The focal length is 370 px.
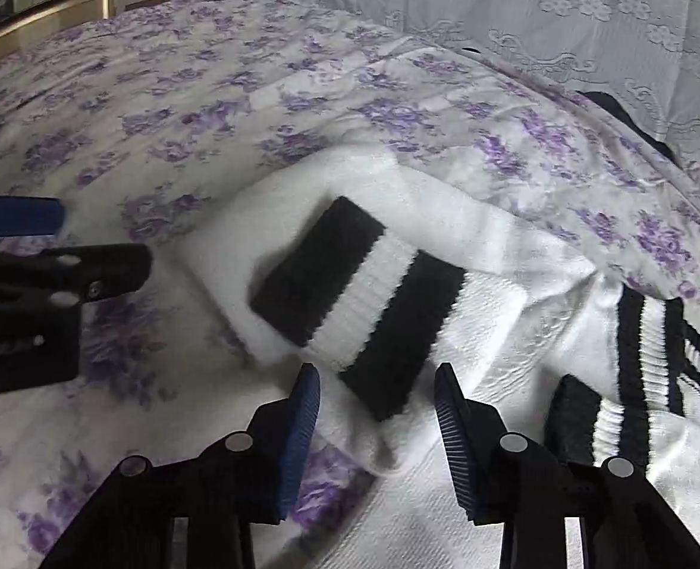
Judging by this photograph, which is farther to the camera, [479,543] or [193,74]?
[193,74]

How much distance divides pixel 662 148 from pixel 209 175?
56.9cm

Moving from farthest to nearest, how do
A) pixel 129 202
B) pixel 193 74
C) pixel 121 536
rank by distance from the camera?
pixel 193 74
pixel 129 202
pixel 121 536

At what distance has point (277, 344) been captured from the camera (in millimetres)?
130

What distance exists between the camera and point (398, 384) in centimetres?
12.1

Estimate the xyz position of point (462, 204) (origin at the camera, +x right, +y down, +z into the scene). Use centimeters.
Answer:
(6.9, -4.9, 21.3)

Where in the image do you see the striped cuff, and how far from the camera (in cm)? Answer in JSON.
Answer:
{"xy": [359, 293], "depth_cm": 13.1}

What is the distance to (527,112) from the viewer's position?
1.036 ft

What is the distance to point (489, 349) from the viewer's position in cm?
13.4

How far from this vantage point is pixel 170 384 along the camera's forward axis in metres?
0.120

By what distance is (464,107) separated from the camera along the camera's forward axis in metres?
0.303

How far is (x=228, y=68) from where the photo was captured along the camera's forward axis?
1.070ft

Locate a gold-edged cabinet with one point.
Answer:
(38, 25)

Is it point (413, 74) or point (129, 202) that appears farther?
point (413, 74)

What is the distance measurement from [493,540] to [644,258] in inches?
10.48

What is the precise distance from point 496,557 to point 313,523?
68mm

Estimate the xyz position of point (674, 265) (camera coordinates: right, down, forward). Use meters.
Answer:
(0.288, -0.016, 0.231)

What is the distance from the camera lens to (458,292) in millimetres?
134

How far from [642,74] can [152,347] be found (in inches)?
24.31

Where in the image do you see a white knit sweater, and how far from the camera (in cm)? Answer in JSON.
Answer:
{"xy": [501, 287], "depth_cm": 13.9}
